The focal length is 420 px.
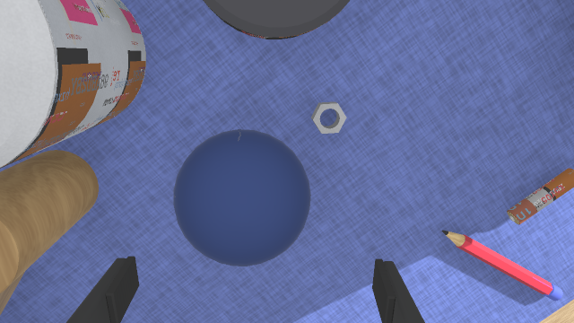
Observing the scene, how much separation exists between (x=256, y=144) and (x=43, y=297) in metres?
0.17

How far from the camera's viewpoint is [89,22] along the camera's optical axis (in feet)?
0.47

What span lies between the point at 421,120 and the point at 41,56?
19.1 cm

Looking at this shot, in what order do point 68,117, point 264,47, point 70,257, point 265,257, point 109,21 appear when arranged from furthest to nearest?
1. point 70,257
2. point 264,47
3. point 265,257
4. point 109,21
5. point 68,117

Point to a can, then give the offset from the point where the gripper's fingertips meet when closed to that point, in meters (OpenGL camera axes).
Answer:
(64, 70), offset (-0.054, 0.064, 0.020)

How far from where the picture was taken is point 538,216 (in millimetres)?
259

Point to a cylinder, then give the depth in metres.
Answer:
(40, 207), 0.173 metres

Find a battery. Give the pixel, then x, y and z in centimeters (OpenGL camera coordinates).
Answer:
(542, 196), at (15.1, -2.1, -24.5)

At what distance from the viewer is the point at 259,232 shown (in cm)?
17.6

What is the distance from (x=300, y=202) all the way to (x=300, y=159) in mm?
55

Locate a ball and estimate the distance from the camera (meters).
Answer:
(241,197), 0.172 meters

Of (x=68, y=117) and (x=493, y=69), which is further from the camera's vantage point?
(x=493, y=69)

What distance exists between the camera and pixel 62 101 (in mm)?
126

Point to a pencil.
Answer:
(505, 266)

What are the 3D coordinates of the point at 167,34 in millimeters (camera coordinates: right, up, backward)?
(-62, 66, -216)

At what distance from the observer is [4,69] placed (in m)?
0.11

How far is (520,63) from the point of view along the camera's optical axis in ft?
0.77

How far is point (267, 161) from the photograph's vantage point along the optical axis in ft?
0.59

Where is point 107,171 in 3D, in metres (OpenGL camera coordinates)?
(-0.100, -0.006, -0.231)

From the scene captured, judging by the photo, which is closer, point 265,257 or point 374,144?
point 265,257

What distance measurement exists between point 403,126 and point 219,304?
0.15 m

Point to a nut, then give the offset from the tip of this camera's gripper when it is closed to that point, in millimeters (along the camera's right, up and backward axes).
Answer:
(335, 125), offset (37, 58, -86)

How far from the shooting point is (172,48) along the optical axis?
218mm
